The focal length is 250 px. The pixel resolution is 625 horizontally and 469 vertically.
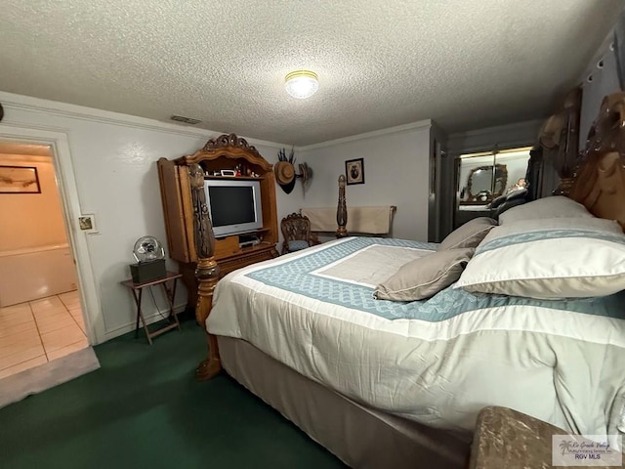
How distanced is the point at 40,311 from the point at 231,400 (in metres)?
3.25

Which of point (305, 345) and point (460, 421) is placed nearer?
point (460, 421)

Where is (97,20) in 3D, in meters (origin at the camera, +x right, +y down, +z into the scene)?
(-1.00, -1.00, 1.16)

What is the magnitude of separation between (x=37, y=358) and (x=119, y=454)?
1622mm

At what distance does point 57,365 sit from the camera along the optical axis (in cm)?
202

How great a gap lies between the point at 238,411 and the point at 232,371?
0.26 m

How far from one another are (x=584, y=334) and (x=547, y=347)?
0.10 metres

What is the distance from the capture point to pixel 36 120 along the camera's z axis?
1989 millimetres

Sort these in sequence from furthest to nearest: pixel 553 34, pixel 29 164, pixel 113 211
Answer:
pixel 29 164, pixel 113 211, pixel 553 34

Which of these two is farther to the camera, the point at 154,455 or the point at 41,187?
the point at 41,187

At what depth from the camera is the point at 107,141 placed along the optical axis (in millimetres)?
2354

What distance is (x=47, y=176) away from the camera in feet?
13.0

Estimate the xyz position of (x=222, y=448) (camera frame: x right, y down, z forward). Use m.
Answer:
(-0.47, 1.11, 1.29)

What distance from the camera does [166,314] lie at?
9.19ft

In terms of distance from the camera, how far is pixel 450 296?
3.44 feet

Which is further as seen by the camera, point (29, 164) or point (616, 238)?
point (29, 164)

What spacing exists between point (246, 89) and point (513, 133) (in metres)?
3.69

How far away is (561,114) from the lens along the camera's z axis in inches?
85.7

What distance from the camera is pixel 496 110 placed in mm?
2816

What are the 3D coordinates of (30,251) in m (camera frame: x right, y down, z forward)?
(-3.98, 0.24, 3.53)

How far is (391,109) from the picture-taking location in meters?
2.61

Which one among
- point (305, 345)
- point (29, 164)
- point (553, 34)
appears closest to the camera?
point (305, 345)

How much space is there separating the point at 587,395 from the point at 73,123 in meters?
3.48
